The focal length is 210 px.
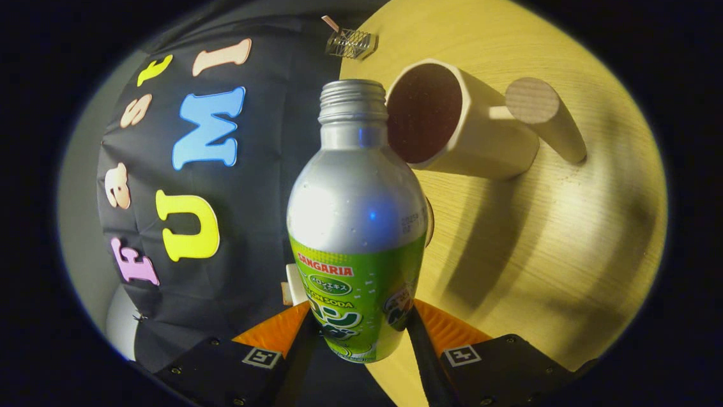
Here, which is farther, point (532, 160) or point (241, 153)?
point (241, 153)

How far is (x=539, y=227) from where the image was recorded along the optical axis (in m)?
0.122

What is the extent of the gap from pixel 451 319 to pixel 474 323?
4.94 inches

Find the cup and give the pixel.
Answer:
(459, 118)

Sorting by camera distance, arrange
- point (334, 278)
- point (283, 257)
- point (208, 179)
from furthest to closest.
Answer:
point (283, 257) → point (208, 179) → point (334, 278)

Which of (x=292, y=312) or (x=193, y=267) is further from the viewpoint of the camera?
(x=193, y=267)

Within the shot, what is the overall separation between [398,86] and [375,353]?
0.217m

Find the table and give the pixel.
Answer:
(562, 250)

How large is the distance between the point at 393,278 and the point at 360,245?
27 millimetres

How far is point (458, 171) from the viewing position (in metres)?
0.122

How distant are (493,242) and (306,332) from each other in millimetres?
175

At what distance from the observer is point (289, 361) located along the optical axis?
0.210ft

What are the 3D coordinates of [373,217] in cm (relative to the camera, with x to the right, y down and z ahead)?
(0.4, 0.5, 7.2)

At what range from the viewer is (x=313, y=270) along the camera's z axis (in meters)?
0.082

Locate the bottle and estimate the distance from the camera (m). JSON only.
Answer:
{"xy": [357, 218], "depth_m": 0.071}

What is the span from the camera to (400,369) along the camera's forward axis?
0.938ft

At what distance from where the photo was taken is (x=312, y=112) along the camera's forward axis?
67.3 centimetres

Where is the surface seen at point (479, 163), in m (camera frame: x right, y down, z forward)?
(0.073, -0.030, 0.113)

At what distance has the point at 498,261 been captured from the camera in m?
0.158

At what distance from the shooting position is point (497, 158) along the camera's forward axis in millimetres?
109
